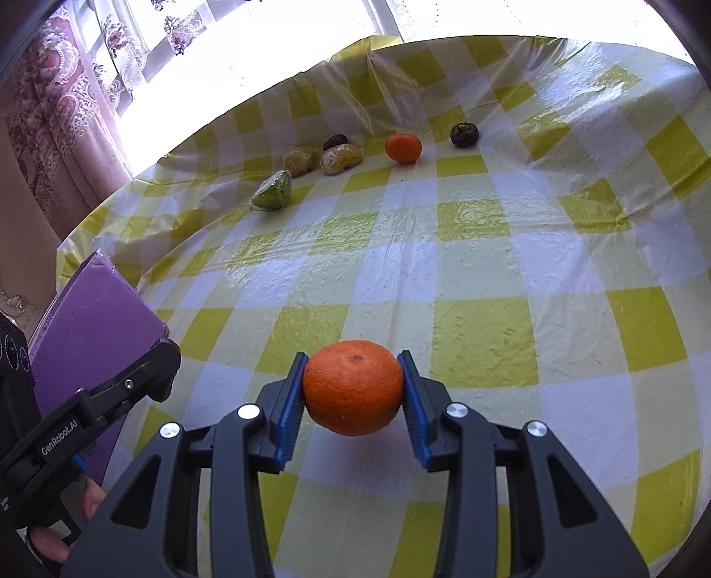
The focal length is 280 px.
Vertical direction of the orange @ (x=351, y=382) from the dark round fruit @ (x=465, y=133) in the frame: down
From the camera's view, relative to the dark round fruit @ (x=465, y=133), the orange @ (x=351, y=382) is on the left.
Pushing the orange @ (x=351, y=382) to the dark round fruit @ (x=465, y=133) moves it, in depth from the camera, farther
